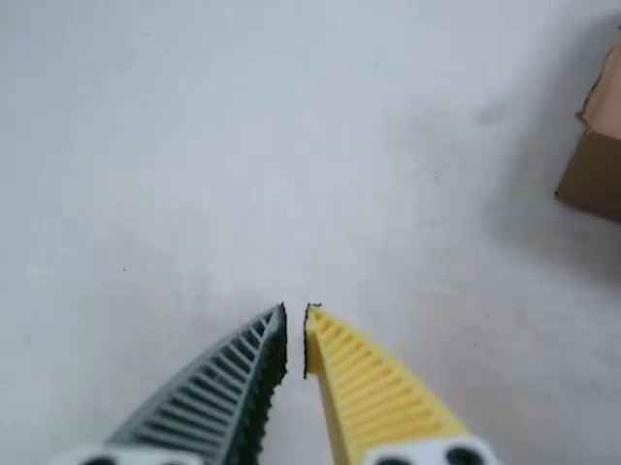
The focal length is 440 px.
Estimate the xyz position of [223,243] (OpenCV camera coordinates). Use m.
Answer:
(-0.040, 0.005, 0.204)

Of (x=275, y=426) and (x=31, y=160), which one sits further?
(x=31, y=160)

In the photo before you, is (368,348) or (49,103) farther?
(49,103)

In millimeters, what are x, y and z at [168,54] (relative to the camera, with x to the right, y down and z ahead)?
(-94, -118, 292)

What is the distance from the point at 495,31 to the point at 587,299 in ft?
0.551

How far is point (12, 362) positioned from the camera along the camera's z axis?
18.6cm

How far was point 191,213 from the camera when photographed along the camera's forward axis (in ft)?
0.709

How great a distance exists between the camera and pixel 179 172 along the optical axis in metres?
0.232

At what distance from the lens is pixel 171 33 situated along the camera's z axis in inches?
12.03

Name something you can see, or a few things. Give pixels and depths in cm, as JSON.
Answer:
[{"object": "box", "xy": [594, 145], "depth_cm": 15.4}]

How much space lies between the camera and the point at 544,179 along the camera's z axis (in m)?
0.198

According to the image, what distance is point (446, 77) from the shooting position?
24.1 centimetres

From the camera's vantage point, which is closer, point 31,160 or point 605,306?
point 605,306

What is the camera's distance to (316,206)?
0.680ft

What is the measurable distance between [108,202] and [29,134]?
9.0 cm

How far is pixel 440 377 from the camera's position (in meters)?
0.159

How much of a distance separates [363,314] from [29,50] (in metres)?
0.320

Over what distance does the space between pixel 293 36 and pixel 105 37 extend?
0.141 meters
